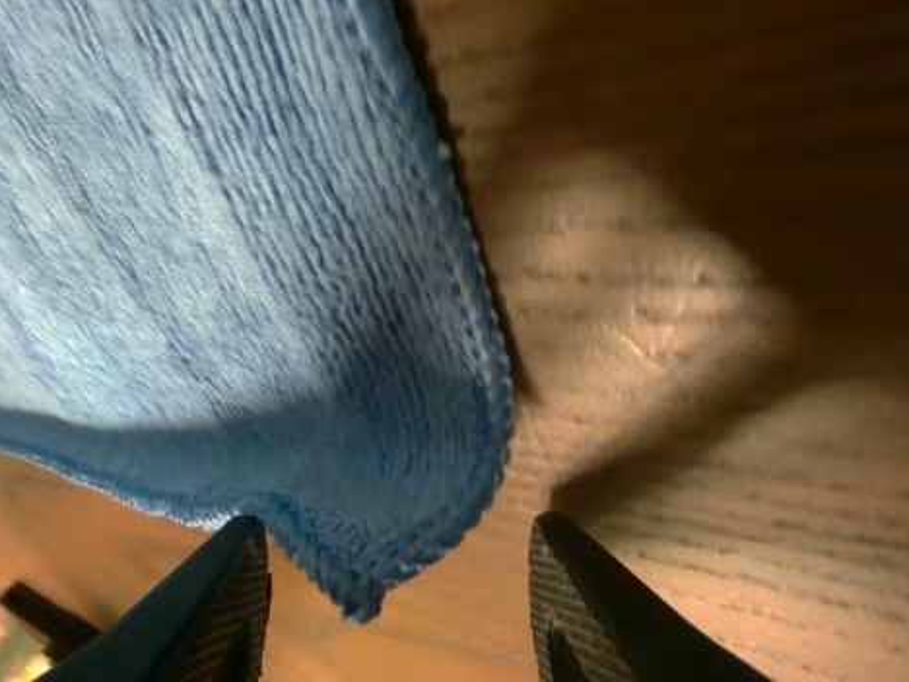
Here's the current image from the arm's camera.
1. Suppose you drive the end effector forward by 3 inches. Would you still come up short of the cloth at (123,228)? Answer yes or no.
no
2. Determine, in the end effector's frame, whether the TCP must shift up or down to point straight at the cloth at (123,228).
up
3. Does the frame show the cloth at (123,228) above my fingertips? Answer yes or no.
yes
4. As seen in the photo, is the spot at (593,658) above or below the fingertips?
below
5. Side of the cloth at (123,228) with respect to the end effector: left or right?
left
